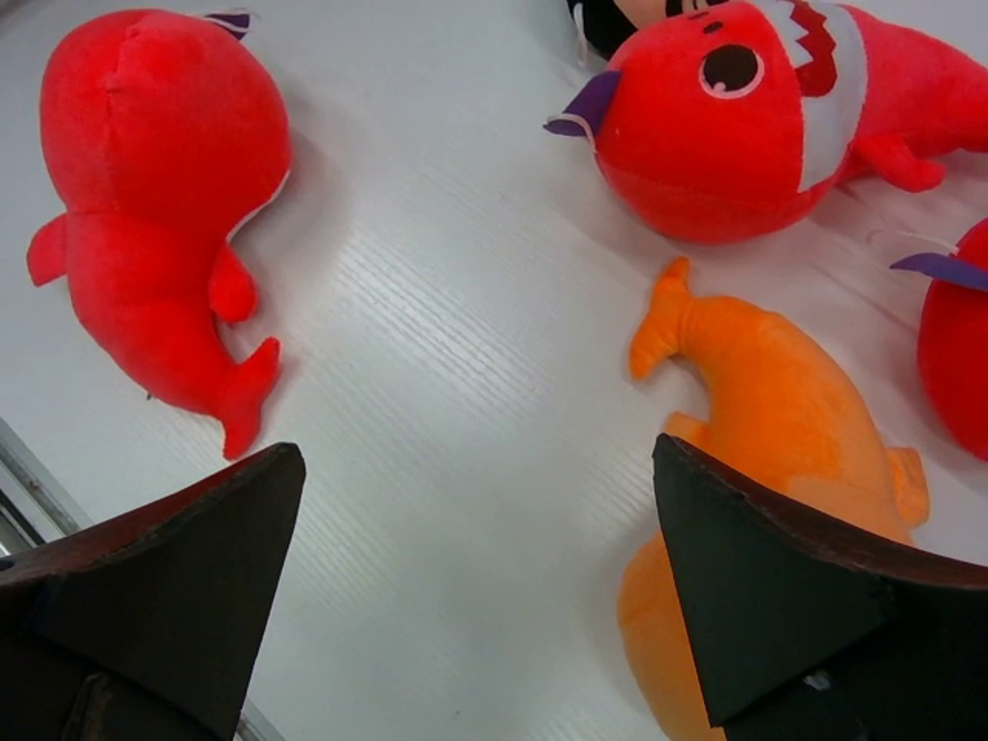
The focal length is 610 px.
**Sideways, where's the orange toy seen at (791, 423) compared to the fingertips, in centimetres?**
12.3 cm right

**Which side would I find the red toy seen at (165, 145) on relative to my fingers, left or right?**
left

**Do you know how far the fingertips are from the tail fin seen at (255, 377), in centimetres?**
21.2 cm

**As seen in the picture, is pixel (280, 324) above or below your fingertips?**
above

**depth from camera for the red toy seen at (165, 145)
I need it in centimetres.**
27.7 cm

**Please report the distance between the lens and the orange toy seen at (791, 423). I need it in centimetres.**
24.2 cm

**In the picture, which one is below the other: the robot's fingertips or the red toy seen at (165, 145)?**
the robot's fingertips

